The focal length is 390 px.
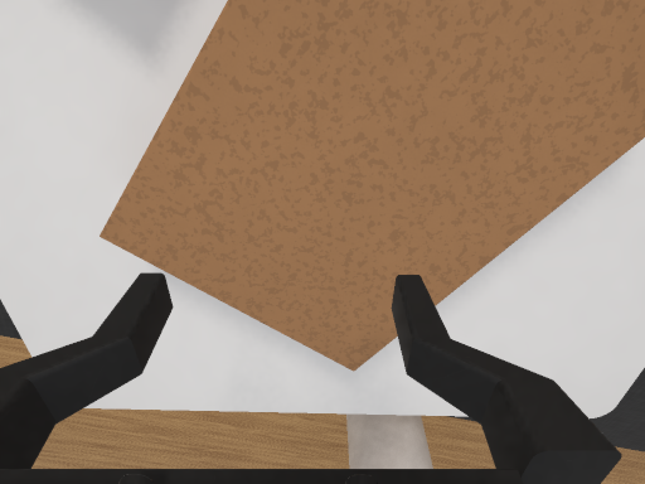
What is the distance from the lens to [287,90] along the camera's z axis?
0.13m

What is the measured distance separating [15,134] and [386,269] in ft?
0.60

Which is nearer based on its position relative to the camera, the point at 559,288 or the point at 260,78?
the point at 260,78

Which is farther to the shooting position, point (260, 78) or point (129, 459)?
point (129, 459)

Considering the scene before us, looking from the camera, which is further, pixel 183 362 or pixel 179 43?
pixel 183 362

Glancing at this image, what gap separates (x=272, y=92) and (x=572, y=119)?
10.6 centimetres

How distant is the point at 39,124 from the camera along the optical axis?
17.8 centimetres

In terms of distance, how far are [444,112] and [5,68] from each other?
182 mm

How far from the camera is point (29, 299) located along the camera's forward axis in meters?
0.23

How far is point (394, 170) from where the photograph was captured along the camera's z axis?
0.484 ft

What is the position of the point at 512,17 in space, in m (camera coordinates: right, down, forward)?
(0.059, -0.070, 0.120)

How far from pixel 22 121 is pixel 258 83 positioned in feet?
0.41

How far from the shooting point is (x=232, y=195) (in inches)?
6.04

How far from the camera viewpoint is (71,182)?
19.4 centimetres

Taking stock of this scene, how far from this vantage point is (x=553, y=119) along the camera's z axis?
13.7 centimetres

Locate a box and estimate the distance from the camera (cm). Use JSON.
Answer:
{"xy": [377, 150], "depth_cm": 14.3}

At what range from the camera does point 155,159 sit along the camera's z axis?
0.14 meters

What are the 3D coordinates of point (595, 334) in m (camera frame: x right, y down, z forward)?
(0.177, 0.060, 0.251)
